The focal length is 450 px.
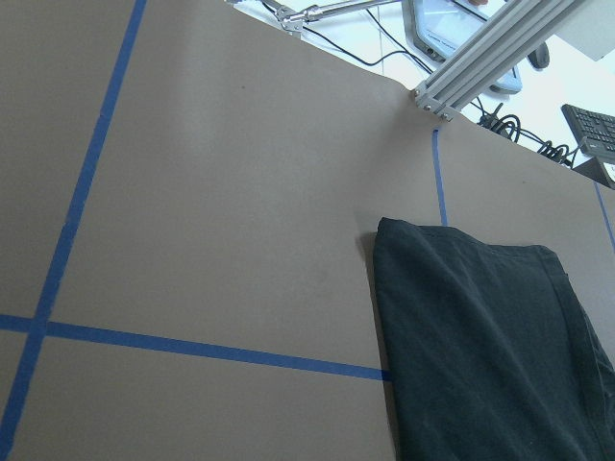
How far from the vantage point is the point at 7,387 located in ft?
0.93

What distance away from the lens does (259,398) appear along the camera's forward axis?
0.36m

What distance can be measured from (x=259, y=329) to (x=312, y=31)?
0.57 metres

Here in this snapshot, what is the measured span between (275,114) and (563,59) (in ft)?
3.78

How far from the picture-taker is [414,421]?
408 mm

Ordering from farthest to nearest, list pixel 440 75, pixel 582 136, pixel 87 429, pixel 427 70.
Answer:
pixel 582 136
pixel 427 70
pixel 440 75
pixel 87 429

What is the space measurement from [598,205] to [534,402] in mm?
461

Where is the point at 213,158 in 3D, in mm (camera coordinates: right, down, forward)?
(-90, -71, 429)

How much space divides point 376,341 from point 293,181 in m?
0.18

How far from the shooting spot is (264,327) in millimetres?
384

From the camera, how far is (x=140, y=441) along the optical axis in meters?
0.31

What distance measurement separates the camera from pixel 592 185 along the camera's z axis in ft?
2.65

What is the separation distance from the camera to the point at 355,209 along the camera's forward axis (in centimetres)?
49.3

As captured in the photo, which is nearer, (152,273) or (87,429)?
(87,429)

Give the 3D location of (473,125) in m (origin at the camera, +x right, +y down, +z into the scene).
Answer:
(0.253, -0.165, 0.685)

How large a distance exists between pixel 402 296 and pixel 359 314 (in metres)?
0.05

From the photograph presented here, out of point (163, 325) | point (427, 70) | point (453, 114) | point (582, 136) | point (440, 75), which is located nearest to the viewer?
point (163, 325)

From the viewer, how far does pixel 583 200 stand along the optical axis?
30.18 inches

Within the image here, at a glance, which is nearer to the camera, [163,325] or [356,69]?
[163,325]

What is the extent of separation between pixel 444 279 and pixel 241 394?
0.848 ft

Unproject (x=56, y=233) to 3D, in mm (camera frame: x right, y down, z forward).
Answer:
(-188, 1, 334)

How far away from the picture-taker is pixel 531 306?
572 millimetres

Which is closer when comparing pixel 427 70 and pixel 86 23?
pixel 86 23
